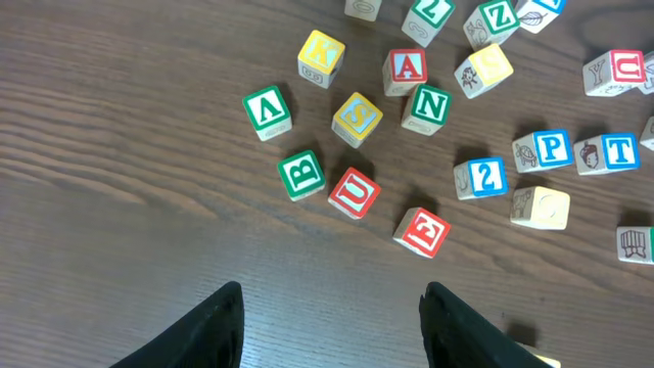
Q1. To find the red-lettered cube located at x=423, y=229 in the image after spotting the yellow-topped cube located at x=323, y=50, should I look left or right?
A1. right

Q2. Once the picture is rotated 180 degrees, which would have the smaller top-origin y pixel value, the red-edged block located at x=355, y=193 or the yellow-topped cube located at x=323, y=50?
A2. the red-edged block

